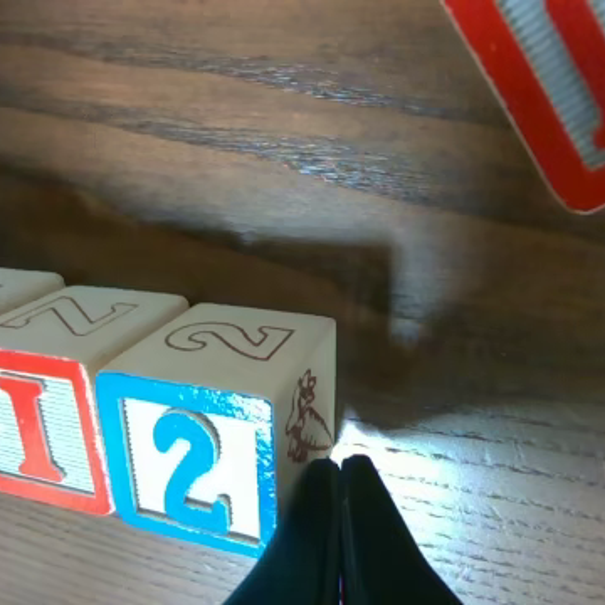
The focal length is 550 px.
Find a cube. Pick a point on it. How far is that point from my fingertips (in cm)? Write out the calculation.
Where the fingertips would meet: at (331, 500), depth ≈ 9.5 cm
Cube: at (215, 394), depth ≈ 7.5 cm
Ahead = object depth − fingertip depth = 7.5 − 9.5 = -2.0 cm
Right of the fingertips ≈ -1.6 cm
Down from the fingertips ≈ -2.2 cm
Distance = √(ahead² + right² + down²) = √((-2.0)² + (-1.6)² + (-2.2)²) = 3.4 cm
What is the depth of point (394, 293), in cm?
9.5
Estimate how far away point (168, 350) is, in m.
0.086
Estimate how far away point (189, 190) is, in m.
0.100
